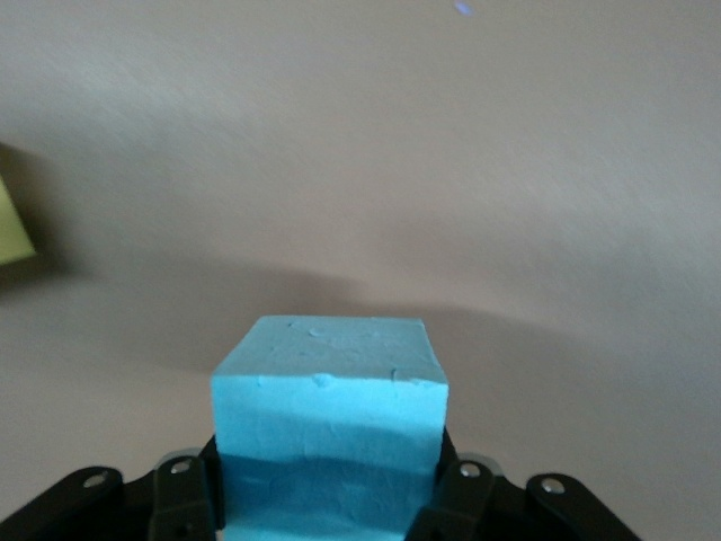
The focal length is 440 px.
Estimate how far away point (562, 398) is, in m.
0.239
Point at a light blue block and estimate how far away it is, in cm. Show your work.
Position in the image: (329, 405)
Edge pixels: (216, 428), (442, 428)
Size in pixels = 442 − 216 = 226 px
True size ≈ 6.0 cm
Distance = focal length × true size ÷ size in pixels = 440 × 6.0 ÷ 226 = 11.7 cm
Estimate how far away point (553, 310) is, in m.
0.228
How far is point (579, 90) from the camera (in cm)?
20.4
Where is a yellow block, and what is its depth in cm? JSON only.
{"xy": [16, 247], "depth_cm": 22.0}
